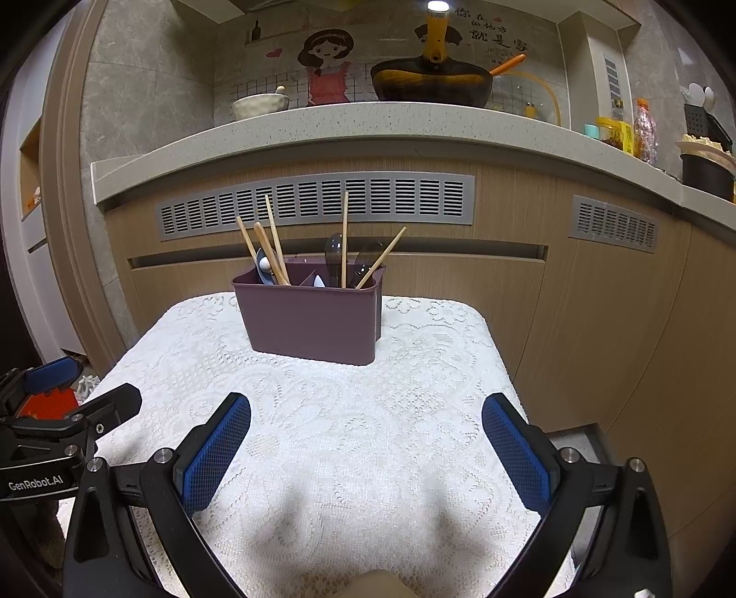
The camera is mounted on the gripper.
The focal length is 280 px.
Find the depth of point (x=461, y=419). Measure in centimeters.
26.4 centimeters
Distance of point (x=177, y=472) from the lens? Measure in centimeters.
5.7 centimeters
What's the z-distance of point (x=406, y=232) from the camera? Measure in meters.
0.430 meters
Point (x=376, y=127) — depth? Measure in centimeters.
33.5 centimeters
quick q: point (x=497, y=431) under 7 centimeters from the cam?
no
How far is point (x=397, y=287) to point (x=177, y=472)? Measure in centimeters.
44.1 centimeters
